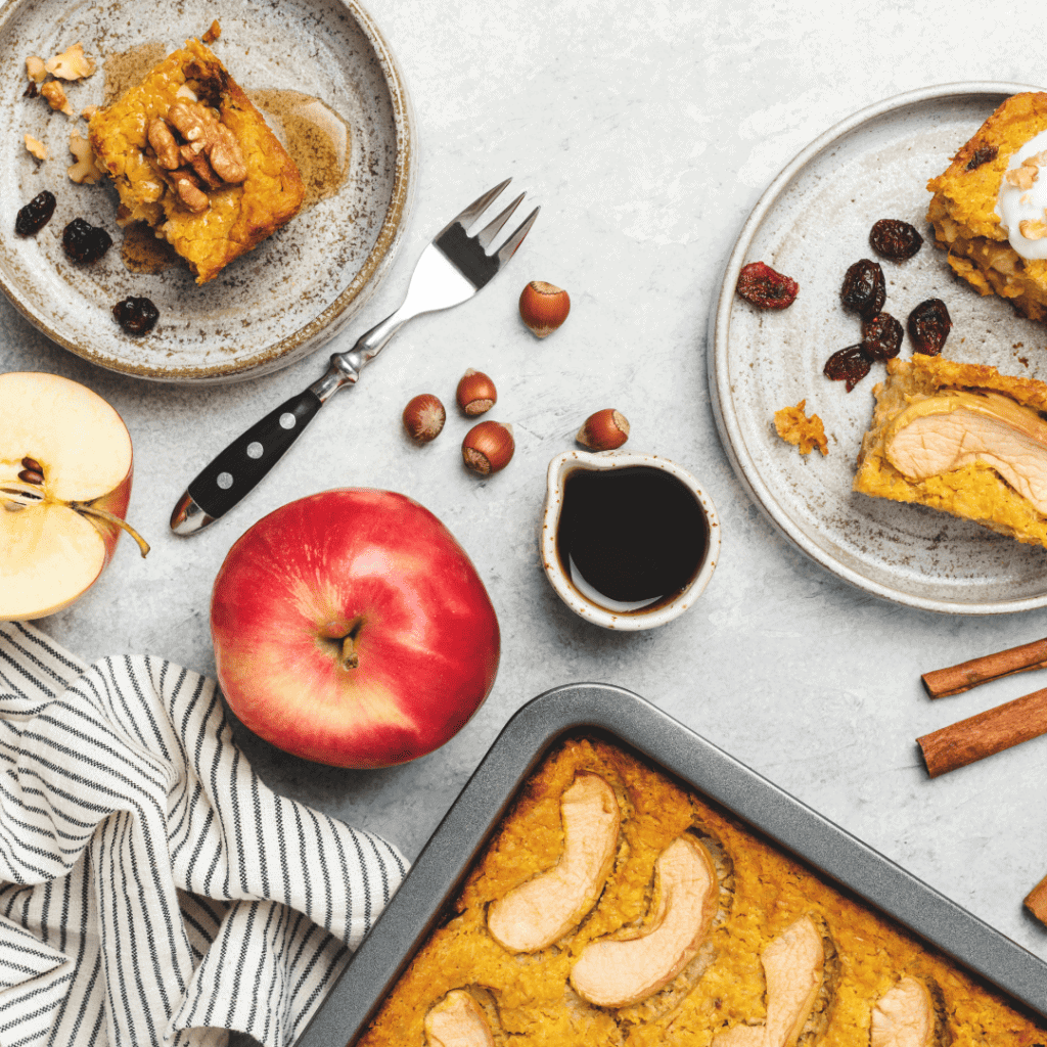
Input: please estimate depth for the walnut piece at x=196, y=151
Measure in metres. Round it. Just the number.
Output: 0.37
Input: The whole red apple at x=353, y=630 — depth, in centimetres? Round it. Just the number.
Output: 34
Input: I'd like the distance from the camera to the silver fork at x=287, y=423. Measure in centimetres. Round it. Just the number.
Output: 39
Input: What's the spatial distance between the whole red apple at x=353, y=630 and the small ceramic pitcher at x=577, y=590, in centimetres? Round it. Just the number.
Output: 7
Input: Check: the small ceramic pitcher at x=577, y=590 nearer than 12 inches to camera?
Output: no
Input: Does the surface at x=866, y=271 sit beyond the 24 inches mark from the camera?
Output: no
